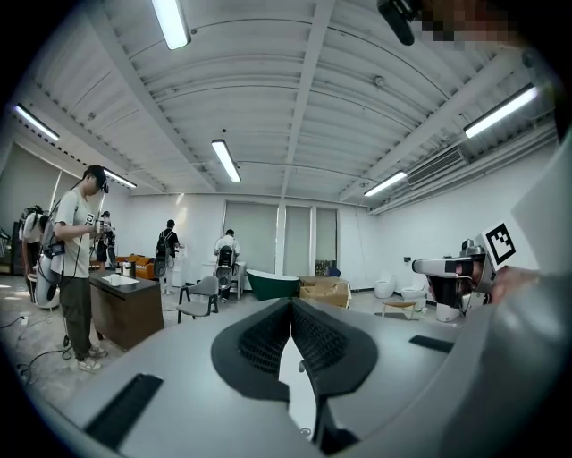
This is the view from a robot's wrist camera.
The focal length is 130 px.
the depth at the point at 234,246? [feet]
9.0 ft
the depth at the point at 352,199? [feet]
12.4 ft
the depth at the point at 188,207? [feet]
11.5 ft
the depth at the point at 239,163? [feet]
7.6 ft
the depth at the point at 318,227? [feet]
12.9 ft
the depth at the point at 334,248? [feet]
12.8 ft
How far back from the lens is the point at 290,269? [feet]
12.0 ft
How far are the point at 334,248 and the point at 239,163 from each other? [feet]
10.8 ft
